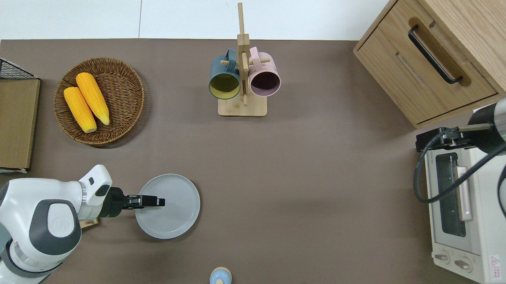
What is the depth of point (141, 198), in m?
0.681
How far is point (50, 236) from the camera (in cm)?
48.5
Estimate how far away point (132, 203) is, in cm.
68.6
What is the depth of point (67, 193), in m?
0.571
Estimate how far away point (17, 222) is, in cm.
48.6
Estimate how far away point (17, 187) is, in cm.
50.9
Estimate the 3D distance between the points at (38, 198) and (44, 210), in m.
0.036
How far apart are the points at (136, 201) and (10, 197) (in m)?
0.243
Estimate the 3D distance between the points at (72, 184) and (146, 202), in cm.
16.7
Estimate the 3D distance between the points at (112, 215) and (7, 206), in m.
0.211
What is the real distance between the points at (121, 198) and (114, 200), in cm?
1.9
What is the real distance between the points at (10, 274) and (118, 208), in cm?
21.7
